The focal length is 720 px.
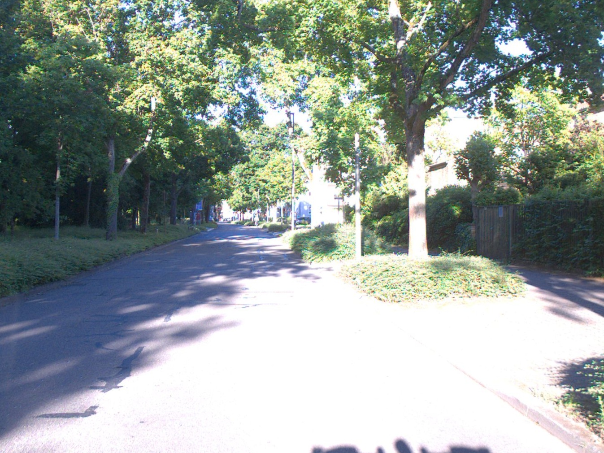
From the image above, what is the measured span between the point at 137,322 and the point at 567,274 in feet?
34.6

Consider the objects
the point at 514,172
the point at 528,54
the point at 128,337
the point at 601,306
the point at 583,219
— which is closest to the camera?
the point at 128,337

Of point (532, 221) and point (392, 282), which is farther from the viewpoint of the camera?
point (532, 221)

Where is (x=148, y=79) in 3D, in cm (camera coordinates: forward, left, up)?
(3207, 685, 627)

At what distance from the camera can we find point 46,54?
72.6 ft

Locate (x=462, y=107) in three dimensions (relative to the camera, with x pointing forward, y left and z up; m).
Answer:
(14.90, -3.28, 2.32)

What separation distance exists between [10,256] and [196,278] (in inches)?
191

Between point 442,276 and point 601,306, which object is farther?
point 442,276

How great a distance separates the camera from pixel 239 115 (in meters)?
46.6

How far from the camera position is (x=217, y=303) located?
13.7 metres

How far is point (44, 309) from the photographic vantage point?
12965 millimetres

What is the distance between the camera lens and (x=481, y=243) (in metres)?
24.9

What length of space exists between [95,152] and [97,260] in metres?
11.6

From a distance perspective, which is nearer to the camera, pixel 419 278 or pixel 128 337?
pixel 128 337

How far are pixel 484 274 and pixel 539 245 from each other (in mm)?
7329

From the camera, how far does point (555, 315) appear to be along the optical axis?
11036 millimetres

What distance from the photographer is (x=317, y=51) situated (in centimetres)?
1711

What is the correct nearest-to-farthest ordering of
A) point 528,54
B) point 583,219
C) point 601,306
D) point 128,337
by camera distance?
point 128,337 < point 601,306 < point 528,54 < point 583,219

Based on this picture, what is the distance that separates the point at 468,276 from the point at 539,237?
7.40 metres

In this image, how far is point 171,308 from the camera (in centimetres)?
1271

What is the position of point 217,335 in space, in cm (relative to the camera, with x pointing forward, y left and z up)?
(986, 115, -141)

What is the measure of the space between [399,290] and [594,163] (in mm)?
15019

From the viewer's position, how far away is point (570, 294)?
13.4 meters
